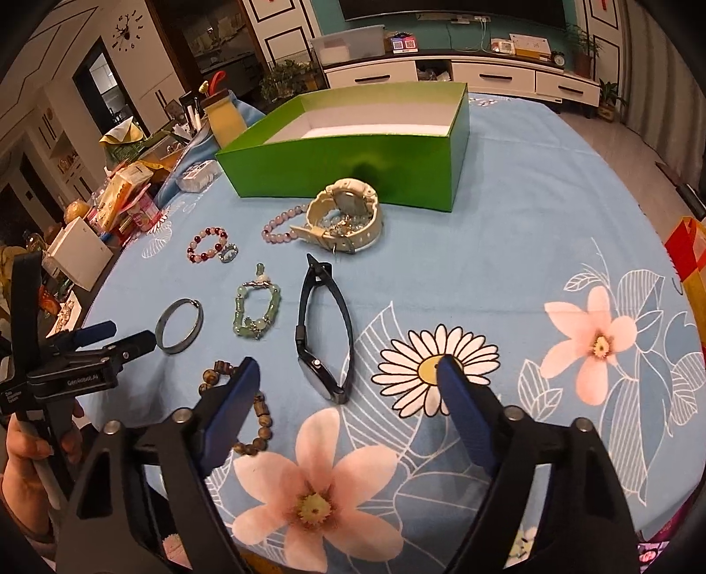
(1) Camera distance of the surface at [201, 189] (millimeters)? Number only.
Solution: 404
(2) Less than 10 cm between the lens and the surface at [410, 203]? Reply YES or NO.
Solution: NO
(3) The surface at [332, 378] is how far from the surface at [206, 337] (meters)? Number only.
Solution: 0.133
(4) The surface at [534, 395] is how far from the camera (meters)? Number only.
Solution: 0.121
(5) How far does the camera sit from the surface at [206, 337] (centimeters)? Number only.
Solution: 20.6
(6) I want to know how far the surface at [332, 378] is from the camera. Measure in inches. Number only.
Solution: 5.4
